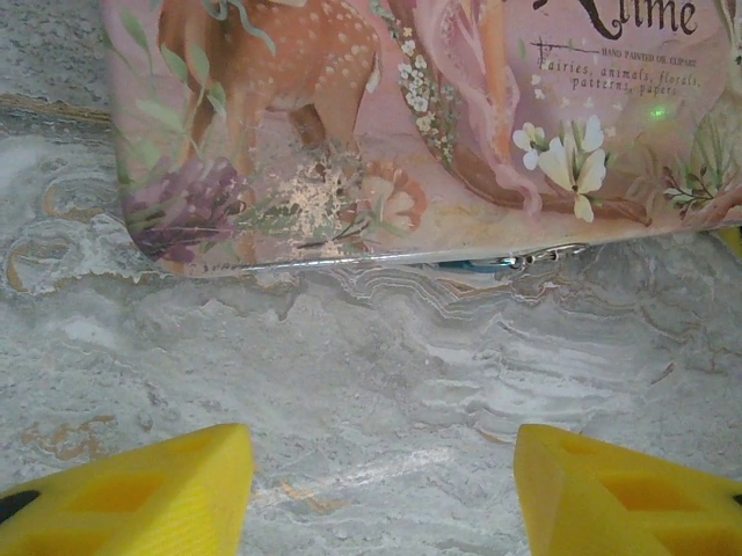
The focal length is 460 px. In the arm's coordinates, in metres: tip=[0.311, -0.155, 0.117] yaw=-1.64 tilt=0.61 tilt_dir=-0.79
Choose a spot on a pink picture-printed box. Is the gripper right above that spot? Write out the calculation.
Pink picture-printed box: at (295, 132)
Going straight down, the gripper lands at: (278, 364)
Error right in the image ~ -0.015 m (measured in the arm's xy plane; from this camera angle, the point appears right of the landing spot)
Error up in the image ~ 0.067 m
Image right, in the arm's axes = (cos(yaw), sin(yaw)) = (cos(-1.64), sin(-1.64)) = (-0.069, -0.998)
Image up, in the arm's axes = (-sin(yaw), cos(yaw)) = (0.998, -0.069)
Move = error right * image right + error up * image up = -0.015 * (-0.069, -0.998) + 0.067 * (0.998, -0.069) = (0.068, 0.010) m
Goal = tip + move = (0.311, -0.155) + (0.068, 0.010) = (0.379, -0.145) m
Length of the move = sqrt(0.068**2 + 0.010**2) = 0.069 m
Lined up (within 0.02 m)? 0.069 >= 0.02, so no
